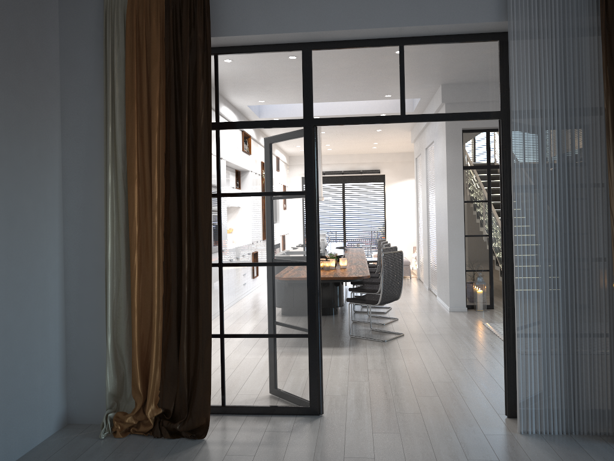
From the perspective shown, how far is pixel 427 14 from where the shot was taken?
11.7 feet

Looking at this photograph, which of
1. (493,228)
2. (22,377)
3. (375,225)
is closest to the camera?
(22,377)

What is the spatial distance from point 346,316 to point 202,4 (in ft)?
16.8

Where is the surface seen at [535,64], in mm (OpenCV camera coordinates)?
(1492, -993, 3477)

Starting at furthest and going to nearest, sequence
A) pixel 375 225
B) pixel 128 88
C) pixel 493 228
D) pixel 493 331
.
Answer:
pixel 375 225, pixel 493 228, pixel 493 331, pixel 128 88

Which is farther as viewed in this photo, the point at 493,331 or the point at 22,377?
the point at 493,331

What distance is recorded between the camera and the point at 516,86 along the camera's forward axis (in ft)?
11.4

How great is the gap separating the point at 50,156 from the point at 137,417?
1877 millimetres

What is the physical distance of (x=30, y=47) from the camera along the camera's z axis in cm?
347

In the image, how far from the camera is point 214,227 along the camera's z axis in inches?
155

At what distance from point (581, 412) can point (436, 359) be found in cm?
191

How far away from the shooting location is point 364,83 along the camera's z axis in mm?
3824

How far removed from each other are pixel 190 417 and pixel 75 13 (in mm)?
2923

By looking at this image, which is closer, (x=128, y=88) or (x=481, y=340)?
(x=128, y=88)

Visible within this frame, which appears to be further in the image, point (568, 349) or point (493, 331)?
point (493, 331)

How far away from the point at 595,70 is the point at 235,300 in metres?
2.89

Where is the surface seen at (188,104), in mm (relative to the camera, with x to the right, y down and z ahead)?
(-806, -760, 3619)

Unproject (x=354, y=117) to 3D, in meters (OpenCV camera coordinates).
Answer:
(0.34, -0.71, 3.82)

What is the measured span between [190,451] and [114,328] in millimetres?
996

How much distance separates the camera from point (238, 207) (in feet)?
12.8

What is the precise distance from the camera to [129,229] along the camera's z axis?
11.9 feet

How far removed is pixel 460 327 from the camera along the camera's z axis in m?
6.74

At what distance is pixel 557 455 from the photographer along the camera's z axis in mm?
3137
